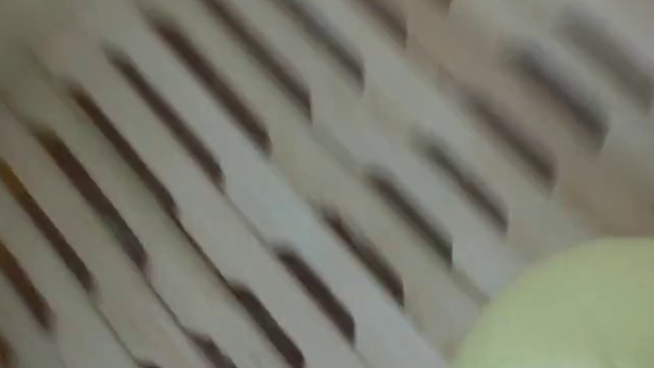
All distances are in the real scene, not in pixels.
What's the as-the-crow-flies distance from the point at (x=362, y=132) to the point at (x=67, y=268)? Round it. -> 3 inches.
Is it more than 4 inches from the camera to the point at (x=426, y=97)? -> Yes.
dist the point at (x=241, y=200) to the point at (x=426, y=97)? Round it. -> 2 inches.
